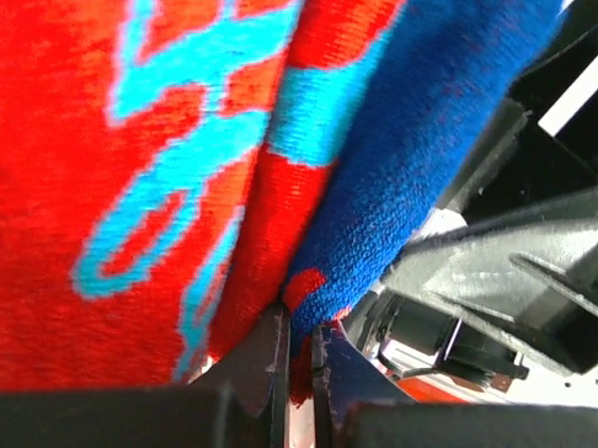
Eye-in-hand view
the surface at <7, 316> camera distance: 4 in
camera range to the surface at <384, 89>: 5 in
the surface at <336, 21> z distance from camera: 4 in
extra camera distance the surface at <491, 120> compared to the surface at <172, 357>: 3 in
the surface at <117, 161> depth estimate: 4 in
camera depth of the surface at <190, 22>: 4 in
